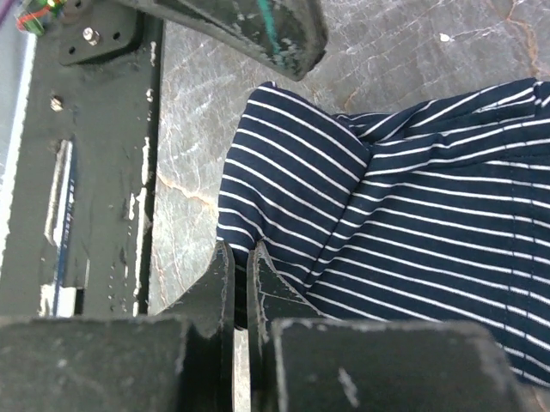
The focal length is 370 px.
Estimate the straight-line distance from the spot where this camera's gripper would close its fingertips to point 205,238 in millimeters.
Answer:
54

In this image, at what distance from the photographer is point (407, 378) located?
32 mm

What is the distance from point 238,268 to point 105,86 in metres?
0.192

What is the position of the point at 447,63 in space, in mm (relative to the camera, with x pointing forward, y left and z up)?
(177, -79, 66)

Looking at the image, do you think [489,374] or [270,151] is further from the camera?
[270,151]

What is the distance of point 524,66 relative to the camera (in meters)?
0.167

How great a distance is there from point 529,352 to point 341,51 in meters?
0.155

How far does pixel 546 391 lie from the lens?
0.139 metres

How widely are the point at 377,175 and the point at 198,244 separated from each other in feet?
0.322

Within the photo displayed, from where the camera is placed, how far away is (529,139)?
0.487 ft

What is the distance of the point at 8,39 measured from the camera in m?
0.295

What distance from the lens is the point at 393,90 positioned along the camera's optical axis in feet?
0.599

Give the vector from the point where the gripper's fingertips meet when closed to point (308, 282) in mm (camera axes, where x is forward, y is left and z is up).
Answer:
(12, -27, -16)

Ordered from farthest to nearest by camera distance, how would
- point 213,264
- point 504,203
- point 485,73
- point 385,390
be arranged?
1. point 485,73
2. point 504,203
3. point 213,264
4. point 385,390

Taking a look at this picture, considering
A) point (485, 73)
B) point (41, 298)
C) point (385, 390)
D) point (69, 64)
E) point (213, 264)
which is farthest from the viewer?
point (69, 64)

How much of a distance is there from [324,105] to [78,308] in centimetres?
18.2

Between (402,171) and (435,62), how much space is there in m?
0.061

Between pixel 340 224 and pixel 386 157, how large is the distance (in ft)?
0.112

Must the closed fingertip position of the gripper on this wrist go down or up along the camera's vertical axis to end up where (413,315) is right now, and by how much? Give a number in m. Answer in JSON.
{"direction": "down", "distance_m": 0.026}

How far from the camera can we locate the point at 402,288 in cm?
15.5

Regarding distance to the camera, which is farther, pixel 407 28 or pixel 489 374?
pixel 407 28

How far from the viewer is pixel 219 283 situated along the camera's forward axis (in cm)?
9.7

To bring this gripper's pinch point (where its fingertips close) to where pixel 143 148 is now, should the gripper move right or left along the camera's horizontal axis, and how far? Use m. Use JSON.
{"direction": "left", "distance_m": 0.068}

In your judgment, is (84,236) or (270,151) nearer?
(270,151)

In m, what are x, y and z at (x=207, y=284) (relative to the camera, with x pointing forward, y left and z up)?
(0.097, 0.018, -0.021)

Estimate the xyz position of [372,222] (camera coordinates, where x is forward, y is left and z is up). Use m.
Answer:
(0.162, -0.041, -0.007)

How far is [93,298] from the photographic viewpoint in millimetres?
210
